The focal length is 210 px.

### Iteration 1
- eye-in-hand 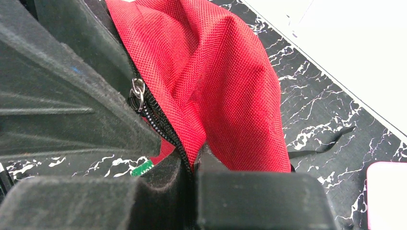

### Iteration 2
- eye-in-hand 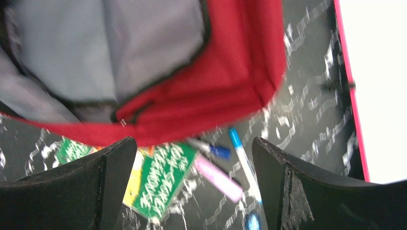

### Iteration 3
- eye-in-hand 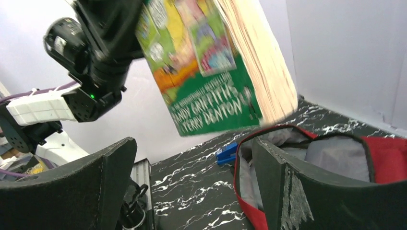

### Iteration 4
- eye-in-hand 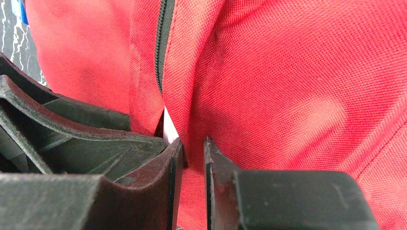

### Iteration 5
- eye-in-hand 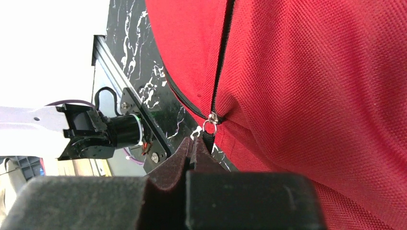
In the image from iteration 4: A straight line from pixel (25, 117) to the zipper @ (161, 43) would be 8.1 centimetres long.
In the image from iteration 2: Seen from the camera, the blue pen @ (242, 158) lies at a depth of 32.0 centimetres.
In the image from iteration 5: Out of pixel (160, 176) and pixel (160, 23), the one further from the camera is pixel (160, 23).
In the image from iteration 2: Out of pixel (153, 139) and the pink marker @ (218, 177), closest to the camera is pixel (153, 139).
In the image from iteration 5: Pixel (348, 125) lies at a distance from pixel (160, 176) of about 9.0 centimetres.
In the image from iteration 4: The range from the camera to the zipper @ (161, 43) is 12.6 centimetres.
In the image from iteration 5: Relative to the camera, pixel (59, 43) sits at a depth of 50.8 centimetres.
